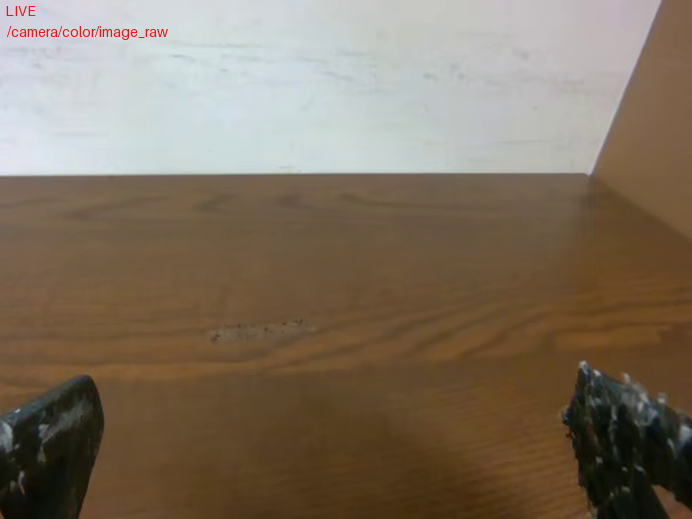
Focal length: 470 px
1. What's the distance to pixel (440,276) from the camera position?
0.442 meters.
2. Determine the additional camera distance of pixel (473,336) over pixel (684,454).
0.306 meters.
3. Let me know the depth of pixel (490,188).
0.634 meters.
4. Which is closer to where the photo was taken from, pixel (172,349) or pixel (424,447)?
Pixel (424,447).
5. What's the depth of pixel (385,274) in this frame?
0.436 meters.
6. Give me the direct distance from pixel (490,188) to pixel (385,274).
0.276 meters.
